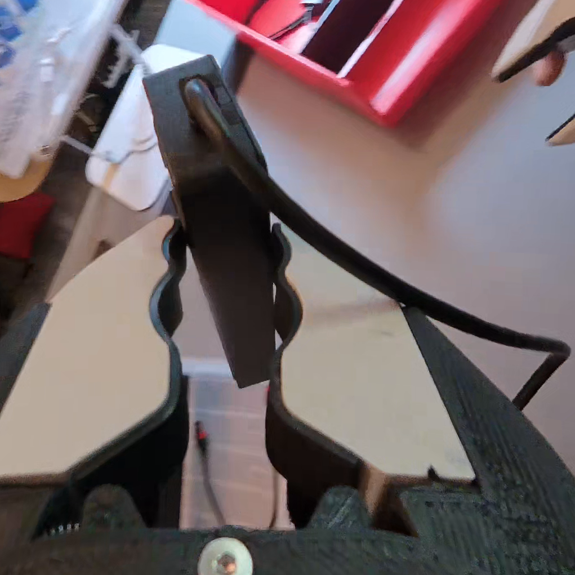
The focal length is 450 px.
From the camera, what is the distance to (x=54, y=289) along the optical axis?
656mm

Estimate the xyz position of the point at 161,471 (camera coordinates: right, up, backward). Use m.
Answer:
(-0.021, -0.030, -0.075)

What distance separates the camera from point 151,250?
106mm

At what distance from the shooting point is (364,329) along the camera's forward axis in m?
0.091

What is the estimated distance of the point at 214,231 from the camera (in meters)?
0.118

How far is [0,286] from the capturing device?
192.0cm

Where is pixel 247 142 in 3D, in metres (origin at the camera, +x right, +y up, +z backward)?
(-0.010, 0.035, -0.106)

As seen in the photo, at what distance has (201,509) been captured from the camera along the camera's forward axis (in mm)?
489

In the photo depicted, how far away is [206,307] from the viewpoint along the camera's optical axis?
529mm

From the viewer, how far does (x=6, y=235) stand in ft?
5.550

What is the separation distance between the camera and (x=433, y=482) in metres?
0.068
